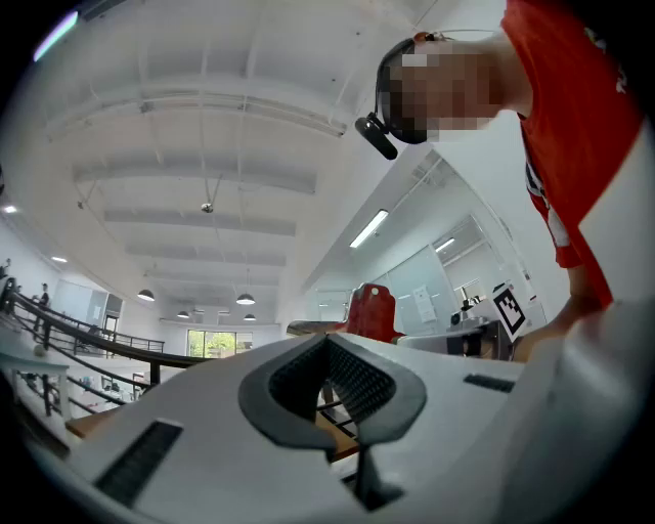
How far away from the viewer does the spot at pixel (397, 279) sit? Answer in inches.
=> About 131.9 inches
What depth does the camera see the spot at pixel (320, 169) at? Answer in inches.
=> About 101.5 inches
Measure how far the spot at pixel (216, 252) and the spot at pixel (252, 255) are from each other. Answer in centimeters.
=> About 109.7 centimeters
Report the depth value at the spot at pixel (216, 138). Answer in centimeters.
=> About 163.7 centimeters
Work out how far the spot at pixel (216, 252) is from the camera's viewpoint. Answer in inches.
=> About 159.5 inches
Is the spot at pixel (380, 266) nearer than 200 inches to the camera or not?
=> Yes
